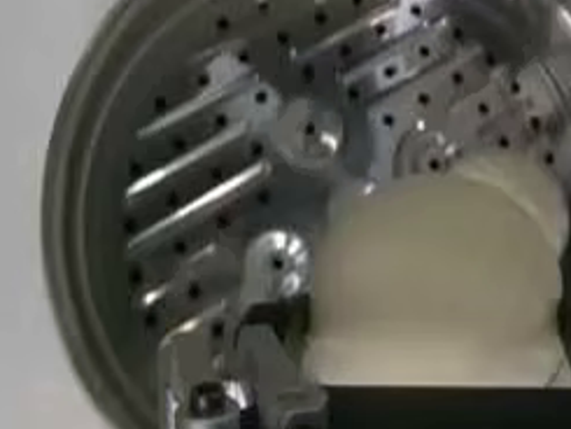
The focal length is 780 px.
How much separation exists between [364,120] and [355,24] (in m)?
0.054

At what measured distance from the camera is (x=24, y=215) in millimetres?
543

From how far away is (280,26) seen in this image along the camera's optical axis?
41.8 cm

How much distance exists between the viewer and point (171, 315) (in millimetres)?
399

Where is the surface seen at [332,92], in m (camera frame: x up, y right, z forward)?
(0.067, 0.026, 0.420)

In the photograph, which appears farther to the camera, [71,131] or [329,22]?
[329,22]

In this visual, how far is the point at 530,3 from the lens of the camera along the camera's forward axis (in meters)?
0.397

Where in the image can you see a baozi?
[436,278]

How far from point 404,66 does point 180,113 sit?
0.414 ft

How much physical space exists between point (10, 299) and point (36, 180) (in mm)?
78

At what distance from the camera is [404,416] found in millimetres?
159

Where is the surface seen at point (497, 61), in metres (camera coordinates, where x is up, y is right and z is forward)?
(0.090, 0.125, 0.437)

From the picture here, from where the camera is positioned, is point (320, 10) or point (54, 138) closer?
point (54, 138)

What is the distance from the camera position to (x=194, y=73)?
0.409 metres

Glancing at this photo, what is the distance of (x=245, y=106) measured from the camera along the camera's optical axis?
412 mm

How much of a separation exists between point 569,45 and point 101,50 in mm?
239

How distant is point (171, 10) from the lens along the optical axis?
39.8cm
